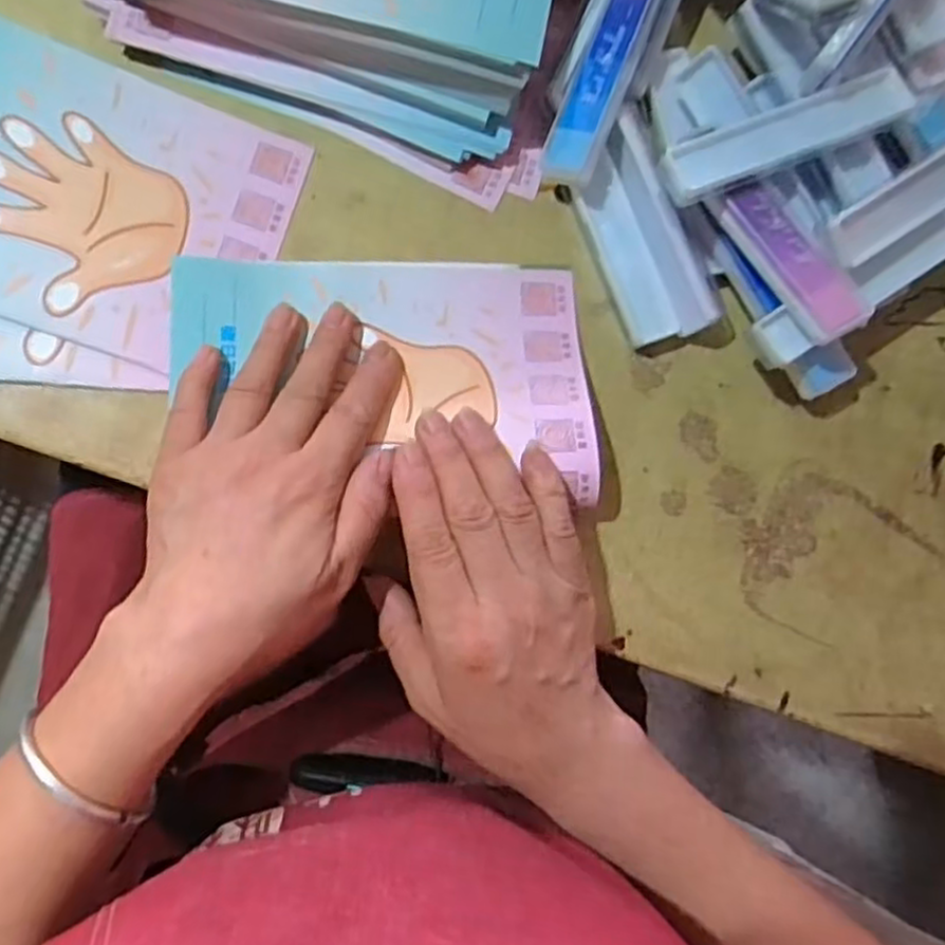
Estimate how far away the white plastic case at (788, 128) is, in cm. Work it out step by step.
Endpoints: (666, 180), (908, 89)
Real size ≈ 12.8 cm
Apparent size = sqrt((908 - 666)^2 + (180 - 89)^2) = 259 px
Focal length ≈ 770 px
Depth = focal length * real size / apparent size = 770 * 12.8 / 259 = 38.1 cm
